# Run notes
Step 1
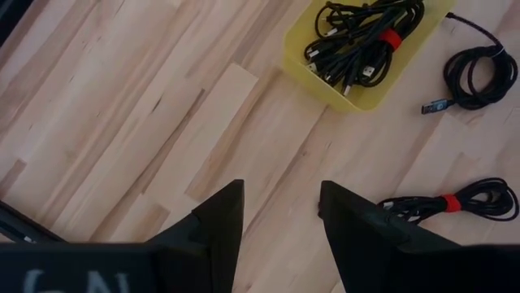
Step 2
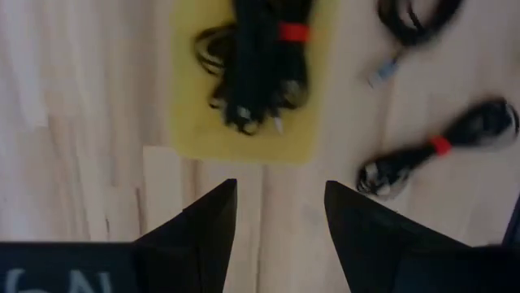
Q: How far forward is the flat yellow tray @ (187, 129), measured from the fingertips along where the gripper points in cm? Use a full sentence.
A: In the gripper's forward direction, the gap from the tips to the flat yellow tray @ (187, 129) measures 17.9 cm.
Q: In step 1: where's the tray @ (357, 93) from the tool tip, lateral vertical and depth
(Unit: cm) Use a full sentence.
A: The gripper-frame move from the fingertips to the tray @ (357, 93) is 11.6 cm to the right, 0.6 cm up and 25.8 cm forward.
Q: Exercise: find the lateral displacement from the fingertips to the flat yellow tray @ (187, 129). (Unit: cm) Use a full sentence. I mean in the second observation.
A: Measured sideways from the fingers, the position of the flat yellow tray @ (187, 129) is 9.2 cm to the left.
